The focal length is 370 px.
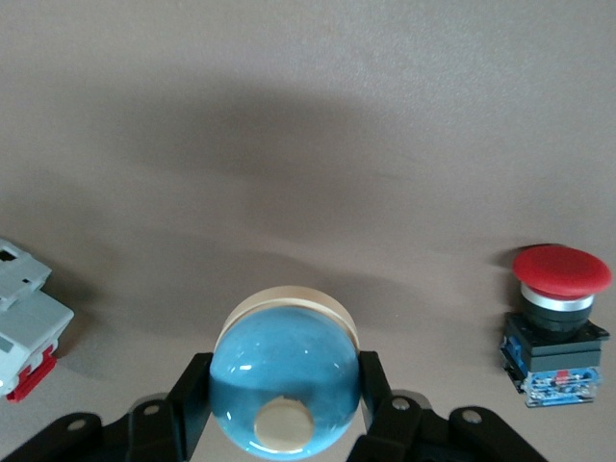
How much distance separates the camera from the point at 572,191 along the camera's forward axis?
0.569 ft

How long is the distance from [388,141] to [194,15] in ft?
0.32

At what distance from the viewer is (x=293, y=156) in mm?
174

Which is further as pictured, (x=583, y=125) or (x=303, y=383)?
(x=583, y=125)

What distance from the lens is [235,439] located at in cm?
13.3

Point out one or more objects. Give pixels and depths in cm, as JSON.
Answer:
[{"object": "grey block", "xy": [24, 322], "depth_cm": 18.5}, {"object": "red push button", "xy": [558, 322], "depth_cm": 16.9}, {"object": "blue bell", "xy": [284, 380], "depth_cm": 12.4}]

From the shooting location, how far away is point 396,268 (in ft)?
0.63

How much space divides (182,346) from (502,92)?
0.686 ft

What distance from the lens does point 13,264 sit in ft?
0.62

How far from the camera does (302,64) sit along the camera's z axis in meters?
0.16

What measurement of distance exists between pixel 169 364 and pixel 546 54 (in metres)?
0.25

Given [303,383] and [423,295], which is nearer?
[303,383]

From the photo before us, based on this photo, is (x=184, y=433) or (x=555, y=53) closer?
(x=184, y=433)

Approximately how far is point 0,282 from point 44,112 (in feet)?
0.28

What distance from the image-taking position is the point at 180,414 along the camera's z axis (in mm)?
118

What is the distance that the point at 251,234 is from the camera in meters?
0.19

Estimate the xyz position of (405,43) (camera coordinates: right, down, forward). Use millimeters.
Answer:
(40, -79, 155)

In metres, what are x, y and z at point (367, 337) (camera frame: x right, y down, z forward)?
(0.032, 0.058, 0.207)
